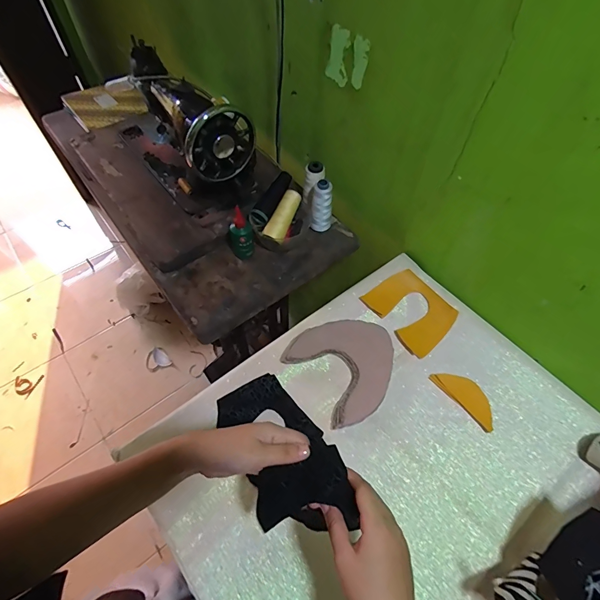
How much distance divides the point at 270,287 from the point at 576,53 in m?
0.525

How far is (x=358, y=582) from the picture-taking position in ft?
0.990

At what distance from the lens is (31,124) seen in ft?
7.090

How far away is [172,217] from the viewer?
762 mm

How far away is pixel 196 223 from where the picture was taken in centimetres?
76.0

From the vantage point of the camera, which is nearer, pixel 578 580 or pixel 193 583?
pixel 578 580

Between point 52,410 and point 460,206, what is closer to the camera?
point 460,206

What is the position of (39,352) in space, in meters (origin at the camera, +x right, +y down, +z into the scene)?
(-0.993, 0.199, 1.387)

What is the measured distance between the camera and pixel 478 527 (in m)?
0.484

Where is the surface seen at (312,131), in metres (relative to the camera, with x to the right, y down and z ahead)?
(0.028, -0.365, 0.789)

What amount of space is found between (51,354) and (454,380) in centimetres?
142.9

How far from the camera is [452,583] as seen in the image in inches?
17.76

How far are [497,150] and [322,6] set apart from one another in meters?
0.368

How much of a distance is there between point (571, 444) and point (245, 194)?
2.458 feet

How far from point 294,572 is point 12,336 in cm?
148.0

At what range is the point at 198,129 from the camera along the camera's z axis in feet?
1.977

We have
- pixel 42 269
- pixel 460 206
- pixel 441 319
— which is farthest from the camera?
pixel 42 269

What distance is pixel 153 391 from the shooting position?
1.312 metres

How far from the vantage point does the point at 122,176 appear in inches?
32.30

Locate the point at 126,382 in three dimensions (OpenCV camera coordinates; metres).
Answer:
(-0.633, 0.301, 1.330)

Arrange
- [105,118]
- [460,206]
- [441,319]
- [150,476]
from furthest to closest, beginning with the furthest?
[105,118]
[441,319]
[460,206]
[150,476]

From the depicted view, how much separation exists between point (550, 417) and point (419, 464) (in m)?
0.229

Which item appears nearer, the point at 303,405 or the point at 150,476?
the point at 150,476
